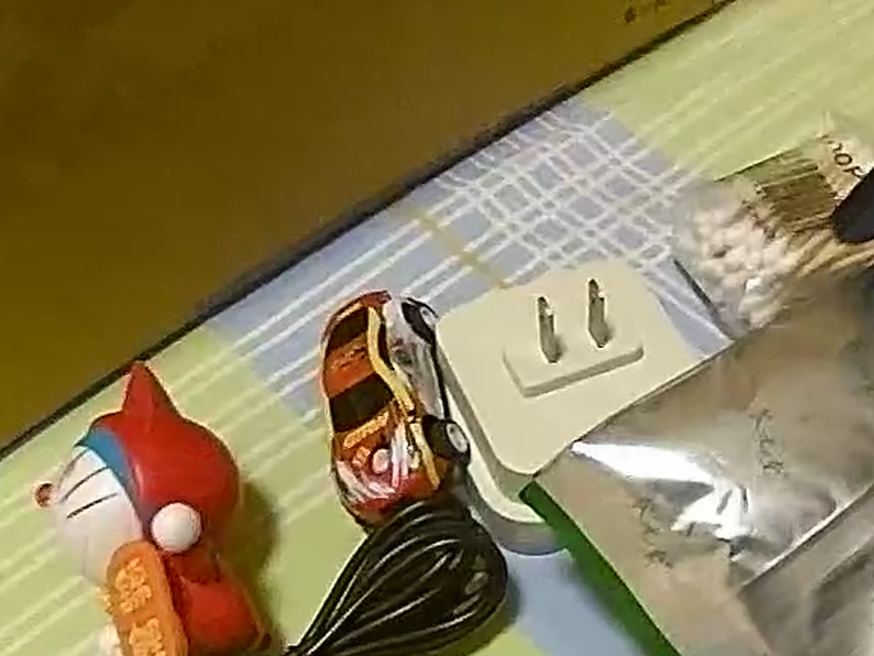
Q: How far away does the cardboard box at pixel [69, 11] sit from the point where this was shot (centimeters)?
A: 22.3 centimeters.
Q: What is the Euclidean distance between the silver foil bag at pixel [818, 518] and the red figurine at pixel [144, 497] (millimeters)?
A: 140 millimeters.
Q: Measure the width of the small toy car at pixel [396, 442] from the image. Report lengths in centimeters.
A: 2.8 centimeters.
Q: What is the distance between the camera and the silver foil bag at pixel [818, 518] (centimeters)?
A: 21.8 centimeters.
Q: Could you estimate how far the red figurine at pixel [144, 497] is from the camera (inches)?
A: 9.4 inches.
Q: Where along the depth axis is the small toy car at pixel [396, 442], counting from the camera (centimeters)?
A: 26.3 centimeters.
